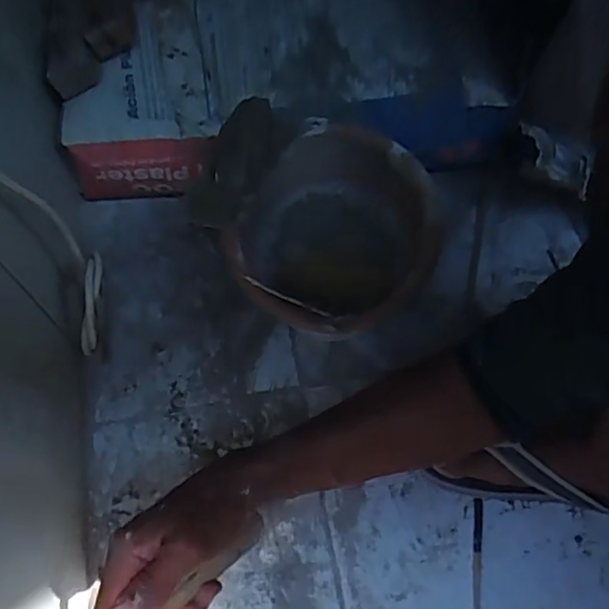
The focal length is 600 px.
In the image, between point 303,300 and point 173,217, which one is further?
point 173,217

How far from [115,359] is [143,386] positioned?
2.13 inches

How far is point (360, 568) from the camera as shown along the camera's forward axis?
24.42 inches

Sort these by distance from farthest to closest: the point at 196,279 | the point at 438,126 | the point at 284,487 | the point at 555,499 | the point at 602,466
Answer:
the point at 196,279 > the point at 438,126 > the point at 555,499 > the point at 602,466 > the point at 284,487

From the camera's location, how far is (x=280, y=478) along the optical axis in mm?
442

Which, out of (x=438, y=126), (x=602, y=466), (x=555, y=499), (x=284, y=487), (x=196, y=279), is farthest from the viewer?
(x=196, y=279)

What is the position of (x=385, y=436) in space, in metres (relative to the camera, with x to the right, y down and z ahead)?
(0.062, 0.101, 0.461)

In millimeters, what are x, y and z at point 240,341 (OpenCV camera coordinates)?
(-80, 45, 750)

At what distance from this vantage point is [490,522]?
630 mm

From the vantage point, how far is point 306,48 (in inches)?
28.61

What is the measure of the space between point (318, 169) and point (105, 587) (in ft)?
1.484

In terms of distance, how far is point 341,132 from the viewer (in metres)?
0.667

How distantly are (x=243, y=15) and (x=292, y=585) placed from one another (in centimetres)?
68.7

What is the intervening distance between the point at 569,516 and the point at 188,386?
439 millimetres

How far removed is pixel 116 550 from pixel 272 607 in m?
0.270

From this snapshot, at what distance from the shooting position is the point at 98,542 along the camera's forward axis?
652mm

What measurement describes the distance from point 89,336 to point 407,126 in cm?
43.5

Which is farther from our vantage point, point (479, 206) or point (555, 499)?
point (479, 206)

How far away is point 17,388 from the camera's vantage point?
21.81 inches

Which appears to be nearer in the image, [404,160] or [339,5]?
[404,160]

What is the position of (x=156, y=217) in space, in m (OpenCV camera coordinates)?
(-0.201, -0.119, 0.823)

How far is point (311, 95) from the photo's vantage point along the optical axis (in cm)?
70.7

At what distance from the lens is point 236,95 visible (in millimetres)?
765
